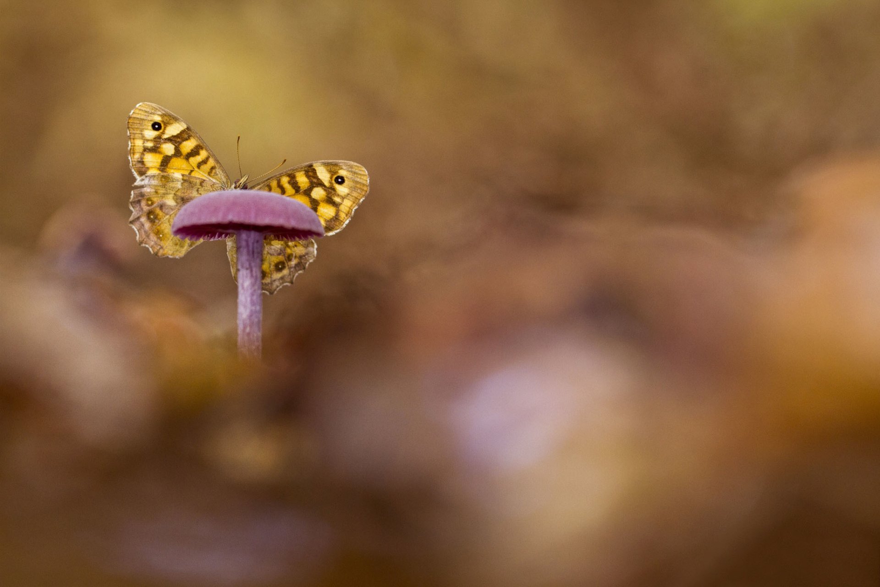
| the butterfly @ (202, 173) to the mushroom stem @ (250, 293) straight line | 2.8 centimeters |
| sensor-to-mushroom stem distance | 16.2 centimeters |
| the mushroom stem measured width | 0.4 centimeters |
